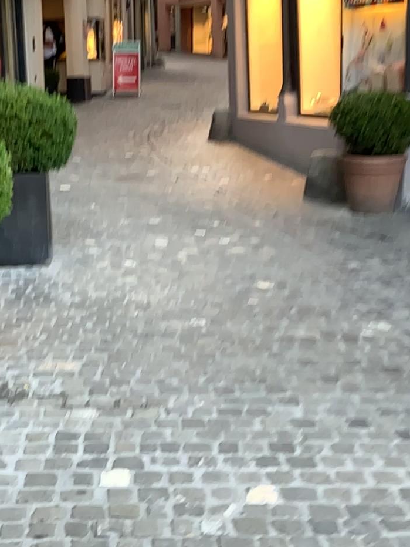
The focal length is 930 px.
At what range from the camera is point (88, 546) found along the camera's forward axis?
8.35 ft

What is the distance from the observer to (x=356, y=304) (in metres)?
5.02

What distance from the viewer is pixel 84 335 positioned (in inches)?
176

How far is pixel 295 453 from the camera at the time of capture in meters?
3.16

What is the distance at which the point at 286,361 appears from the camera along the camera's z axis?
162 inches

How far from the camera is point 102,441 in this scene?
324cm

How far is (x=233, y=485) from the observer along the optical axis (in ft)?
9.57

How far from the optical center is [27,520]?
267cm
